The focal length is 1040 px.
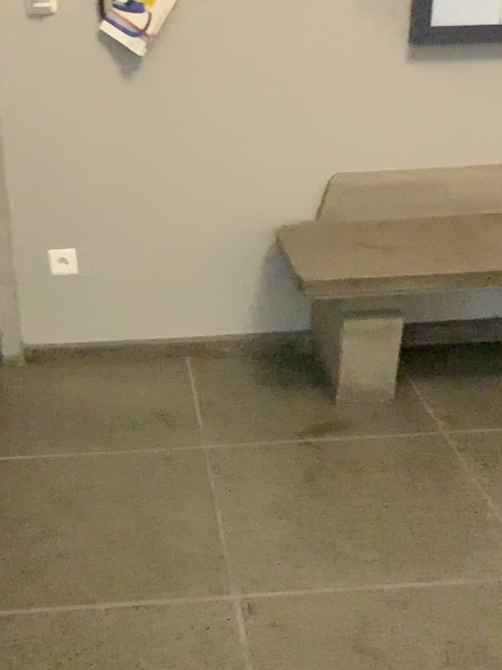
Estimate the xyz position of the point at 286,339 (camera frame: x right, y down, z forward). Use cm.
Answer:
(12, 1, 353)

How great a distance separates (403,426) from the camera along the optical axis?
303 centimetres

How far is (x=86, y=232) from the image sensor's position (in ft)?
10.8

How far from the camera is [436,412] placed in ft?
10.2

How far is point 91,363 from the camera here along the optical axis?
134 inches

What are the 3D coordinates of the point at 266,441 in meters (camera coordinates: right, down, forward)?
(0.04, 0.30, 2.95)

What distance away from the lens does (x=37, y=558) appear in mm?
2408

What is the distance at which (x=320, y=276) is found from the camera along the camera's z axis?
295cm

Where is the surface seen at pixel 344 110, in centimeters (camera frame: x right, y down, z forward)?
(29, -69, 324)

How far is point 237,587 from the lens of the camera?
91.4 inches

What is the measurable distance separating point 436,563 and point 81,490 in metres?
0.93

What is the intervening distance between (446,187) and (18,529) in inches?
67.9

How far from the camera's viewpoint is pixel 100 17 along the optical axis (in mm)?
3021

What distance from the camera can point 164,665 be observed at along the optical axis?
2.08 meters
